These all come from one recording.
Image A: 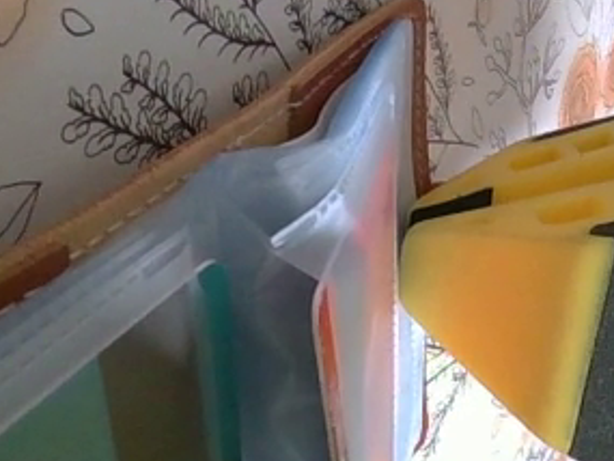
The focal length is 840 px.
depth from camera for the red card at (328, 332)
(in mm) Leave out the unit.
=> 93
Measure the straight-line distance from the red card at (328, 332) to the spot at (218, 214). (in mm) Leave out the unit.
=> 18
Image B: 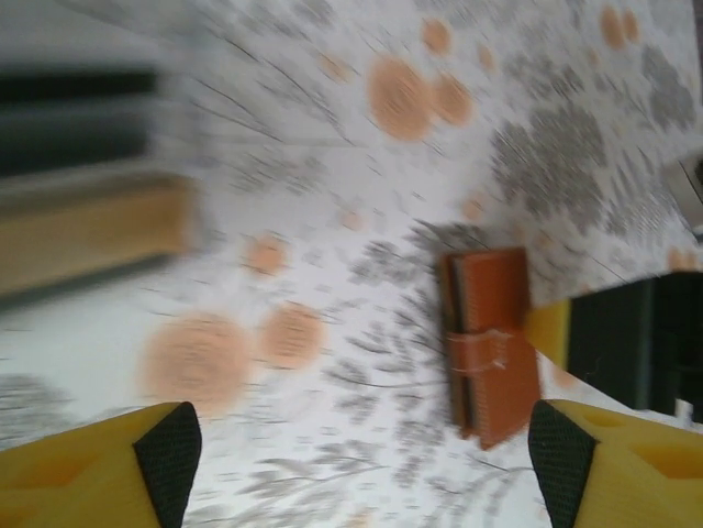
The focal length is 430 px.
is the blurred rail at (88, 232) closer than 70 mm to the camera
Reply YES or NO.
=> NO.
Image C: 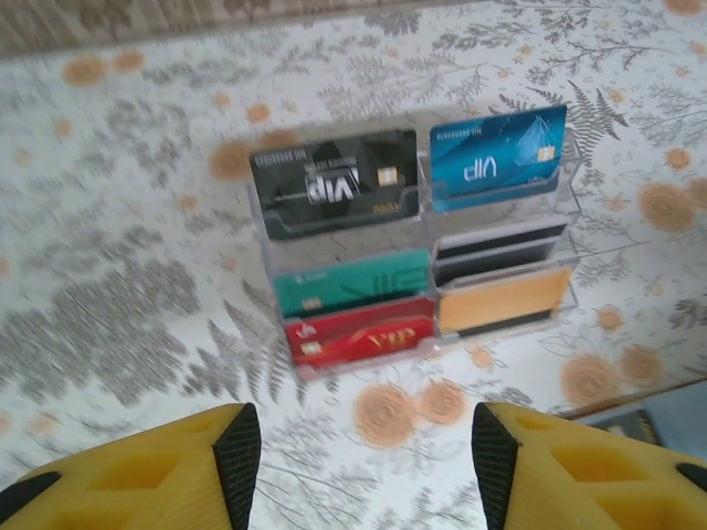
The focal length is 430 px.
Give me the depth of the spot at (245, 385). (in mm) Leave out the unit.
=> 295
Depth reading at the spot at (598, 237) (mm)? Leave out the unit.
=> 345
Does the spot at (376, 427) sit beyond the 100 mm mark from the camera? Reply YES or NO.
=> YES.
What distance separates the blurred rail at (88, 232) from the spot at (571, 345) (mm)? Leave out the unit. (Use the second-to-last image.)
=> 207
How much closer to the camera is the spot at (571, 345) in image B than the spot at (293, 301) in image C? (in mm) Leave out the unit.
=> 54
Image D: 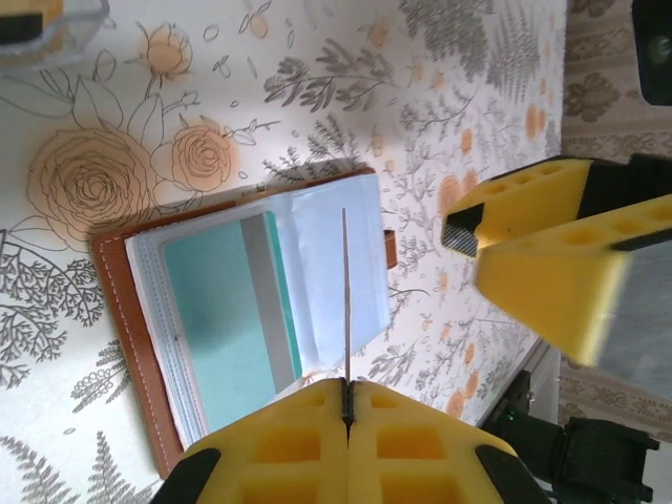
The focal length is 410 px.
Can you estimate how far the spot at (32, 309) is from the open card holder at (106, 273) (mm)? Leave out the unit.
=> 23
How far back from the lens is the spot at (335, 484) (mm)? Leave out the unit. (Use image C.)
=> 273
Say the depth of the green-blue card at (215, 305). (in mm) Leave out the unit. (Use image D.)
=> 165
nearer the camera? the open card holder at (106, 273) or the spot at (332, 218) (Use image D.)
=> open card holder at (106, 273)
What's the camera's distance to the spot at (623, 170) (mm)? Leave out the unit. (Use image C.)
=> 371
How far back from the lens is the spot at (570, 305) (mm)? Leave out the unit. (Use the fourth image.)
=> 110
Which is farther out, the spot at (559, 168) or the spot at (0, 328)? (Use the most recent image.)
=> spot at (559, 168)
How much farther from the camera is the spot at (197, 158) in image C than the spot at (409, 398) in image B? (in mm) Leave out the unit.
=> 138
